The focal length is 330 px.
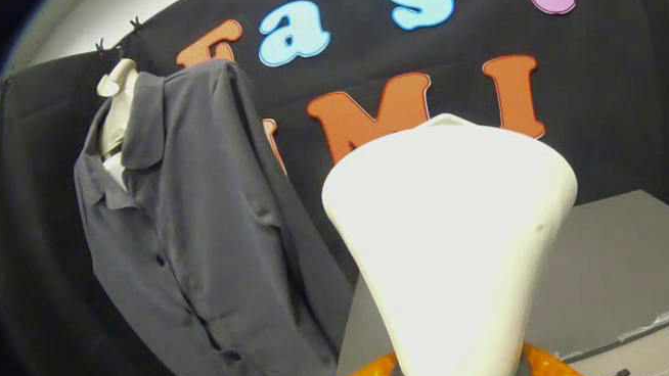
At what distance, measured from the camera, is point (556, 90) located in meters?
0.869

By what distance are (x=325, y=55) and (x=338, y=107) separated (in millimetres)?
202

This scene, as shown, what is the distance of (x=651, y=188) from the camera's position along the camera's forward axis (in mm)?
842

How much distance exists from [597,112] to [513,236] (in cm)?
114.3

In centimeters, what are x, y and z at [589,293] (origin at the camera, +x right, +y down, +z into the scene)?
(29.8, 14.9, 29.8)

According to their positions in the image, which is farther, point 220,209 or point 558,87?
point 558,87

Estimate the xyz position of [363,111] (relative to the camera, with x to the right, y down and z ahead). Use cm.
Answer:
(8.0, -27.4, 103.9)

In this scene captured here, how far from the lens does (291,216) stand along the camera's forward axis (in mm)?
433

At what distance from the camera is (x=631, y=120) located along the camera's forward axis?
2.635 ft

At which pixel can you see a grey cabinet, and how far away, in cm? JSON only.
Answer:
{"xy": [645, 280], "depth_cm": 26.3}

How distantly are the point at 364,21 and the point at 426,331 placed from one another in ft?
3.509

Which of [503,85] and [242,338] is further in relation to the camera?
[503,85]

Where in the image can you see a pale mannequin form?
(118,104)

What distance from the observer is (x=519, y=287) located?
9.3 cm

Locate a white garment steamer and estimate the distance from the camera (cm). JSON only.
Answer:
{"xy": [451, 261], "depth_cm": 9.8}

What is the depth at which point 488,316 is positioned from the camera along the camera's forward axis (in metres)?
0.092

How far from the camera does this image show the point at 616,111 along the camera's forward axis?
2.681ft

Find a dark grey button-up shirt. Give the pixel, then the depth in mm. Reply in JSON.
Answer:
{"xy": [206, 240], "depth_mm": 442}

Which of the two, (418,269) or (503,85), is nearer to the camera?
(418,269)

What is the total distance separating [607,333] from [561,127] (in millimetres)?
922

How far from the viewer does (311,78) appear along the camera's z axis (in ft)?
3.418
